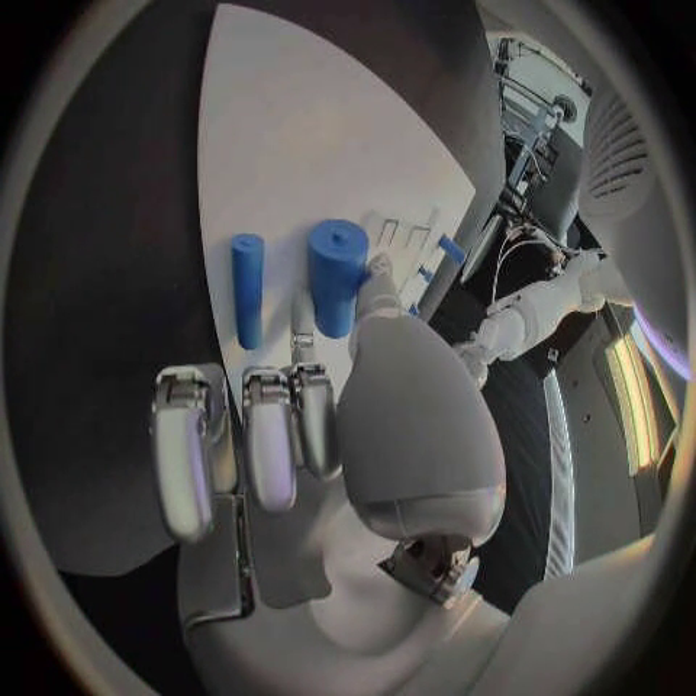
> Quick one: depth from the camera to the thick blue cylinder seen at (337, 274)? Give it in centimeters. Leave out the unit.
10.5
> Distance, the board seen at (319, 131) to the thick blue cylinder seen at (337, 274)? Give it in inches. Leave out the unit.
2.4
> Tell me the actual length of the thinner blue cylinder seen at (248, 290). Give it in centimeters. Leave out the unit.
4.8
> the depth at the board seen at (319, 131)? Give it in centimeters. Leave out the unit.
7.2
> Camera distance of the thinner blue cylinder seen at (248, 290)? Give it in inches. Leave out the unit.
3.2
